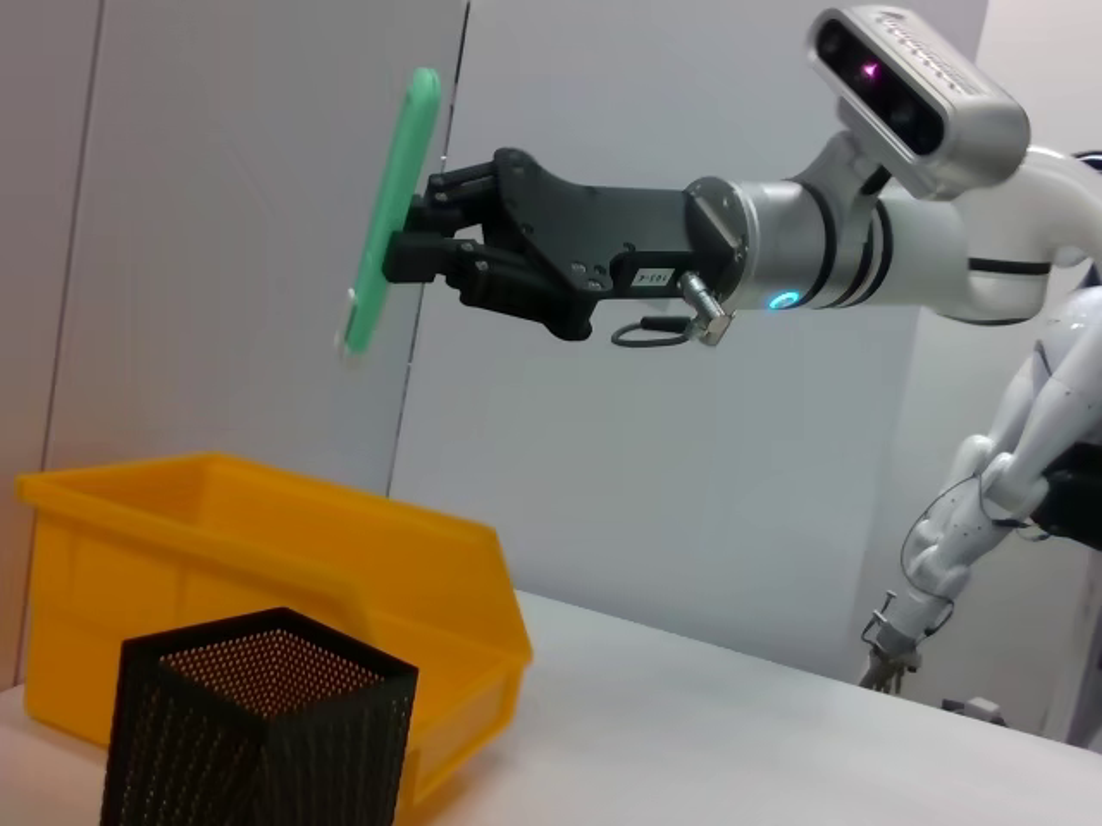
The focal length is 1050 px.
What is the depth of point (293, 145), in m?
0.688
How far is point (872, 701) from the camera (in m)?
0.757
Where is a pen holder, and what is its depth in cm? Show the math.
Location: (259, 732)
Edges: (112, 716), (410, 716)
Size in the image = 410 - 112 = 298 px
Physical size: about 9.7 cm
Distance from the camera = focal length * physical size / size in the image = 1050 * 9.7 / 298 = 34.2 cm
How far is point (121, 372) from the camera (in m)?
0.575
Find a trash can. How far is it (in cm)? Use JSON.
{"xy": [259, 568], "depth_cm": 44.0}
